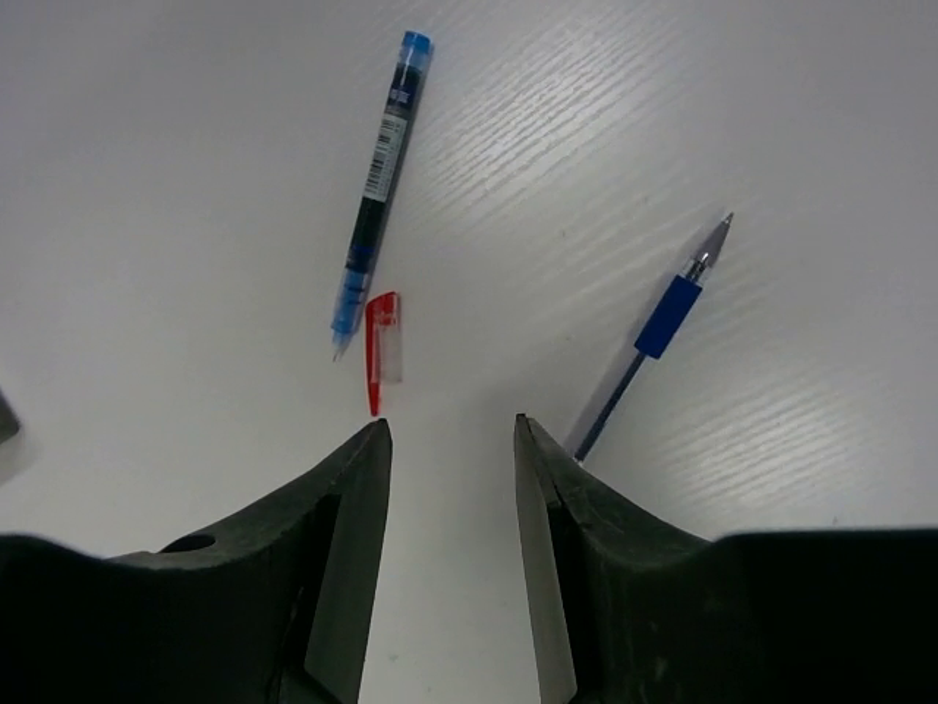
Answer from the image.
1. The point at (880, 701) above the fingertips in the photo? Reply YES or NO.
NO.
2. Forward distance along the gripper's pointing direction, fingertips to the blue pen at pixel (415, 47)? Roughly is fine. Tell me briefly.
0.13 m along the approach axis.
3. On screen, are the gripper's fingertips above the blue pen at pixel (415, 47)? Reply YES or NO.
NO.
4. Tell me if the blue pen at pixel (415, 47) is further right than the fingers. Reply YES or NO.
NO
